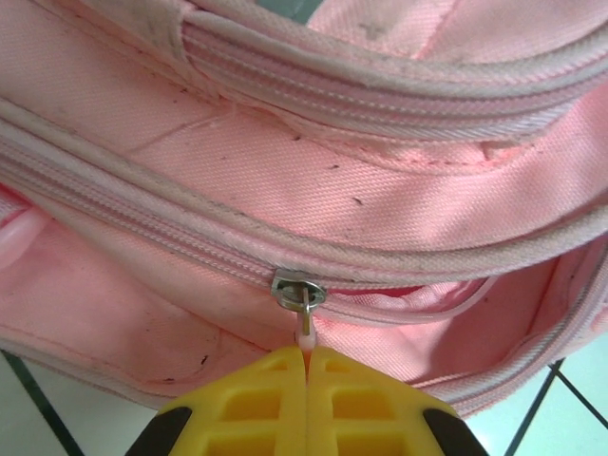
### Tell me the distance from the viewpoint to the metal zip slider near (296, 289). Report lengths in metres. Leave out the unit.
0.092

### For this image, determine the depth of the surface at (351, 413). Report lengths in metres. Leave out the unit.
0.073

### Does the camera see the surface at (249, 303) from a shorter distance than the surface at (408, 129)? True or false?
False

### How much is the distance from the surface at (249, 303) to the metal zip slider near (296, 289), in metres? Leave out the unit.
0.018

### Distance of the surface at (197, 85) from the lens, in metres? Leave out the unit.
0.084

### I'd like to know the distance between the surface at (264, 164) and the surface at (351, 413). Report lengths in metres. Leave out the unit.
0.056

